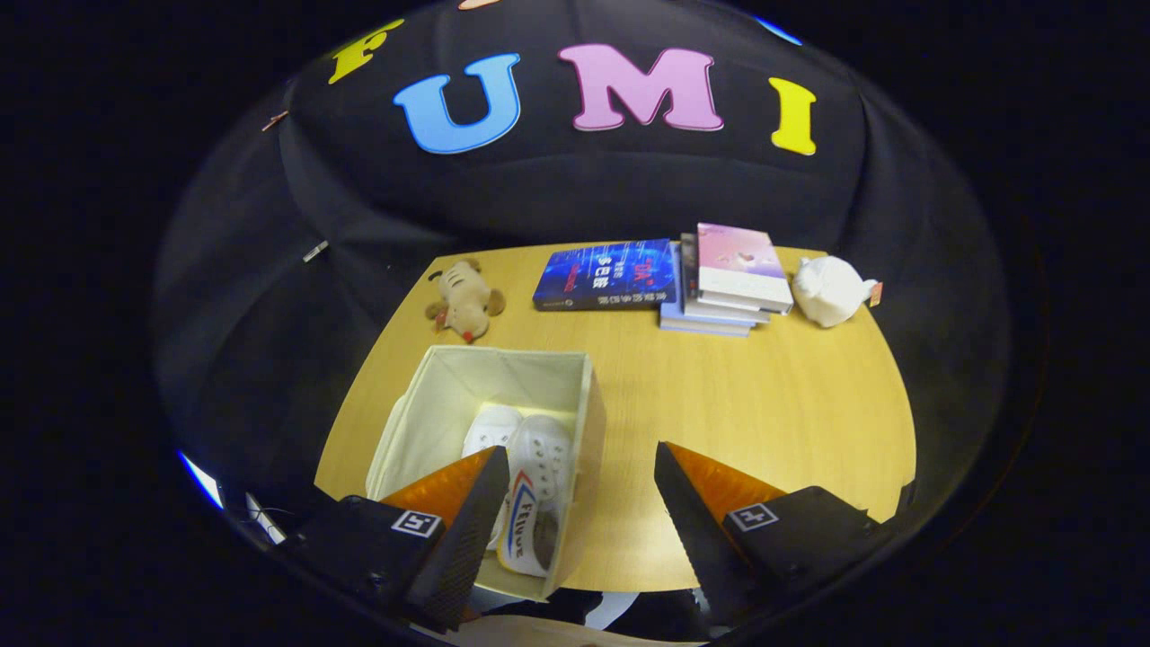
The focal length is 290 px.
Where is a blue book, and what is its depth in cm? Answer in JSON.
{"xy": [603, 274], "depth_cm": 53.7}
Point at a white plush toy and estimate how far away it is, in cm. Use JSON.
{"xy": [831, 288], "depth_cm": 38.1}
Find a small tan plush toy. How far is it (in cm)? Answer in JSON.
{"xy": [465, 304], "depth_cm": 54.6}
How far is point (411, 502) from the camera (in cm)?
8.0
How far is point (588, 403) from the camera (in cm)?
24.6
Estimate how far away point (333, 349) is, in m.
0.749
